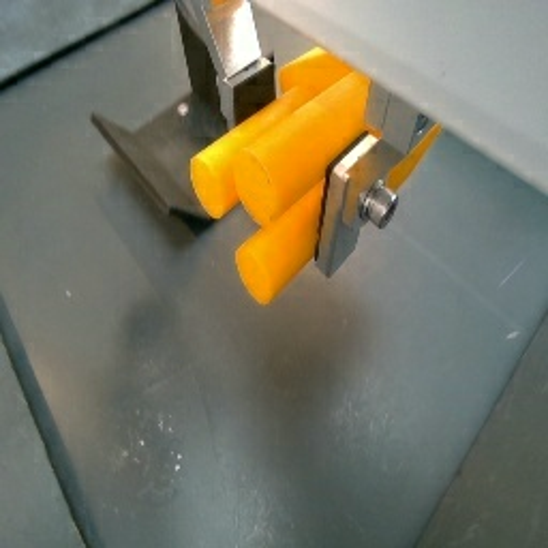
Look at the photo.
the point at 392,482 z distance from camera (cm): 18.0
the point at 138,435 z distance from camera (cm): 19.9
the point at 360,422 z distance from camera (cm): 19.5
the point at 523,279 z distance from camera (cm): 23.2
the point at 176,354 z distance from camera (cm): 22.1
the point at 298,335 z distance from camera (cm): 22.3
